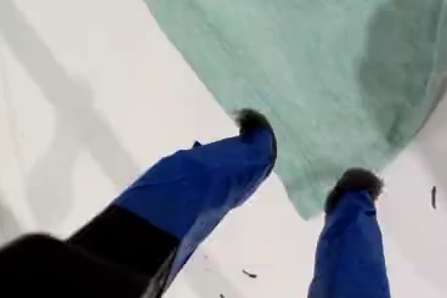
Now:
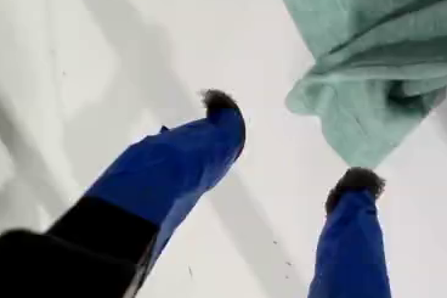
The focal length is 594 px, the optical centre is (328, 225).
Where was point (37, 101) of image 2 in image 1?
[4, 164]
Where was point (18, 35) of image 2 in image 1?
out of view
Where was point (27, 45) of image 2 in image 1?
out of view
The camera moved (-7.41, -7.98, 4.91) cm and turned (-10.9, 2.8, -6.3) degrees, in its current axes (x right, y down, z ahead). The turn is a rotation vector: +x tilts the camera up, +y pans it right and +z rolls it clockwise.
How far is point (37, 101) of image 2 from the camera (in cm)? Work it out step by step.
Match in image 1: (4, 164)
Lens distortion: too large to triangulate
Depth ≈ 37.3 cm
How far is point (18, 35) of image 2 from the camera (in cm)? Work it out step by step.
Match in image 1: out of view, so can't triangulate
Depth ≈ 35.2 cm
